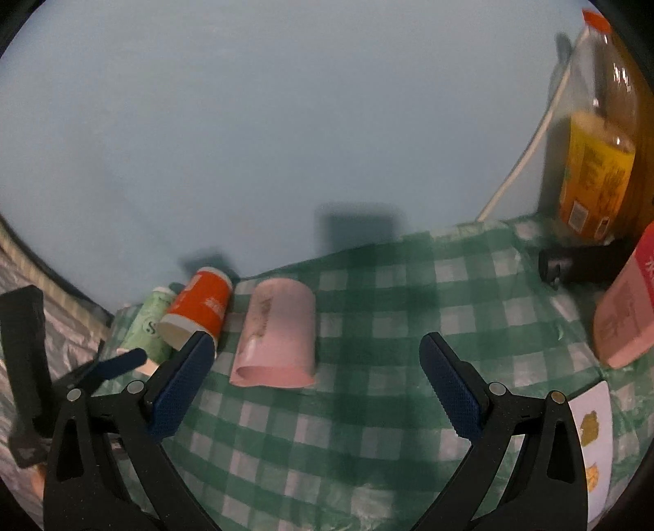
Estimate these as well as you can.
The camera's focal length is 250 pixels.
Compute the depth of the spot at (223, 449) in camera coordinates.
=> Around 0.212 m
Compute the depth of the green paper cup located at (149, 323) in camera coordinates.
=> Around 0.302 m
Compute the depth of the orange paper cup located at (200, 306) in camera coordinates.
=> Around 0.281 m
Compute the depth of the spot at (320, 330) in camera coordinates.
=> Around 0.269 m
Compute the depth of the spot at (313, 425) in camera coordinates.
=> Around 0.204 m
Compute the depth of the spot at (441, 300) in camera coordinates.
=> Around 0.233 m
